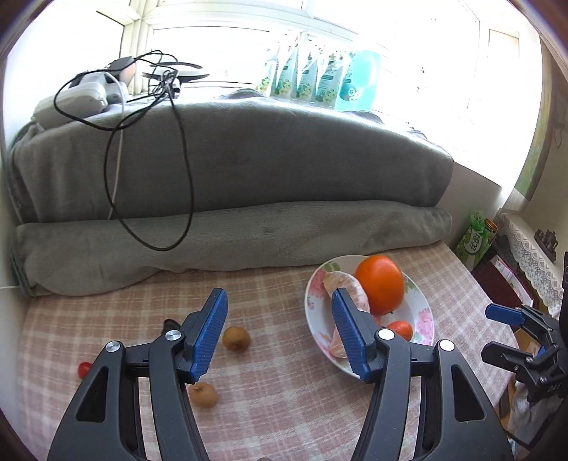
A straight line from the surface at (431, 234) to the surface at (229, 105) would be 44.2 cm long.
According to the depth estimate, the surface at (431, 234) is 38.5 cm from the camera.
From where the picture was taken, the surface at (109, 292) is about 21.2 cm away.
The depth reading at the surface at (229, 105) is 20.3 cm.
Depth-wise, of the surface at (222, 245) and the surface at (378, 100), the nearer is the surface at (222, 245).
